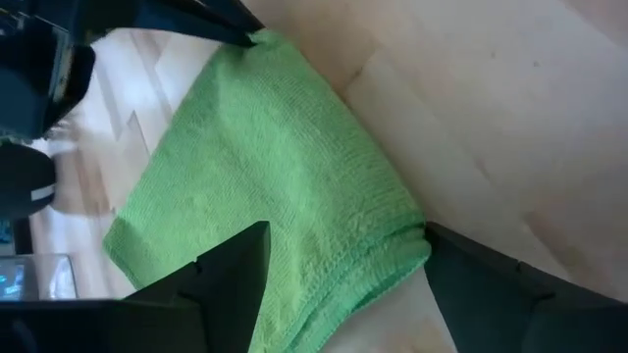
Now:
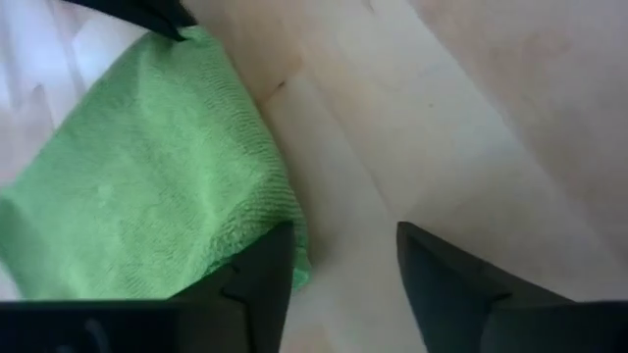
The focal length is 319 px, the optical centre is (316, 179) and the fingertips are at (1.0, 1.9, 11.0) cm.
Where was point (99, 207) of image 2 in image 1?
[196, 216]
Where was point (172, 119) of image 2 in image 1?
[252, 122]
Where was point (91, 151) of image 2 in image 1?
[184, 166]
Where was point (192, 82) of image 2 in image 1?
[269, 83]
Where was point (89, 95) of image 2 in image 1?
[177, 115]
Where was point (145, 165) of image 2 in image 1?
[233, 171]
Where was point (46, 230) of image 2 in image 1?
[155, 242]
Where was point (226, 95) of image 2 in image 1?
[304, 89]
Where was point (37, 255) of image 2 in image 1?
[150, 265]
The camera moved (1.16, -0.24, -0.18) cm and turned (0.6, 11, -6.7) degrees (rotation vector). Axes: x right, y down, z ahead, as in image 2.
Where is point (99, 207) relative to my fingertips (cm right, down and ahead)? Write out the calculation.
In image 1: (196, 216)
Lens distortion: small, but the parallax is too slight for a reliable depth
Depth by eye ≈ 16.3 cm
Right of the camera = (x - centre x) * depth / focal length = (99 - 316) * 16.3 / 319 = -11.1 cm
Down from the camera = (y - centre y) * depth / focal length = (207 - 179) * 16.3 / 319 = 1.4 cm
From the fingertips = (right, down, depth) - fingertips = (-11.1, 1.4, 16.3) - (1.0, 1.9, 11.0) = (-12.1, -0.5, 5.3) cm
Between the fingers? no
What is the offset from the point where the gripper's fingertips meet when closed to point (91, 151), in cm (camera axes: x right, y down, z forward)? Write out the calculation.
In image 1: (184, 166)
Lens distortion: small, but the parallax is too slight for a reliable depth
Depth by eye ≈ 16.7 cm
Right of the camera = (x - centre x) * depth / focal length = (91 - 316) * 16.7 / 319 = -11.8 cm
Down from the camera = (y - centre y) * depth / focal length = (151 - 179) * 16.7 / 319 = -1.5 cm
From the fingertips = (right, down, depth) - fingertips = (-11.8, -1.5, 16.7) - (1.0, 1.9, 11.0) = (-12.8, -3.4, 5.7) cm
Between the fingers? no
